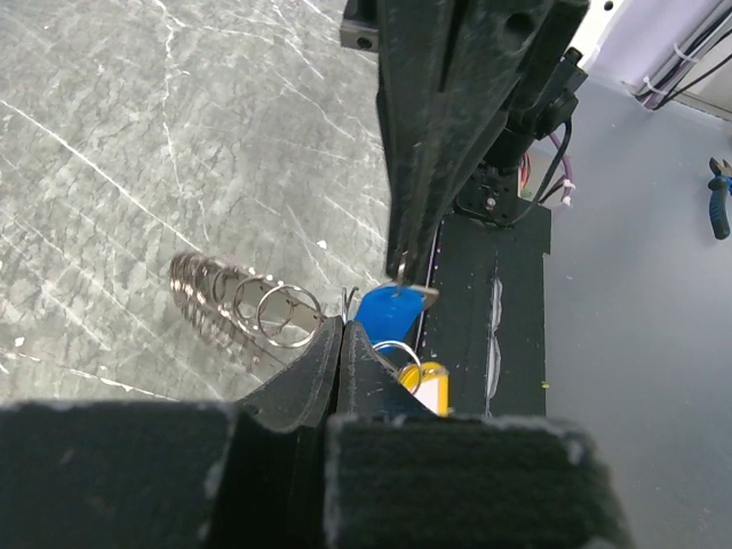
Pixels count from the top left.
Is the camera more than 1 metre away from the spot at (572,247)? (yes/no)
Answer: no
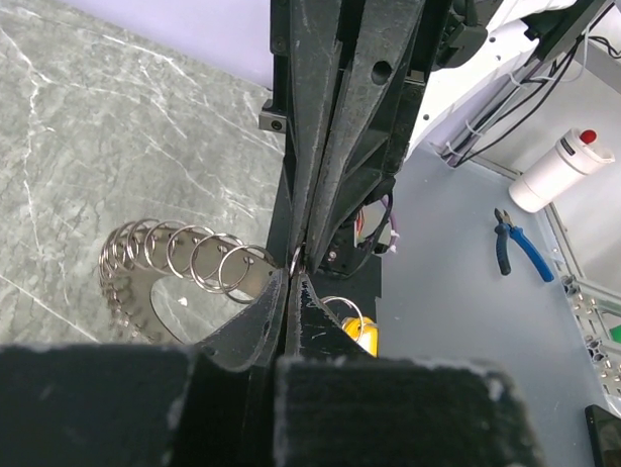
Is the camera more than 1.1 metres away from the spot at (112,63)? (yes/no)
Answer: no
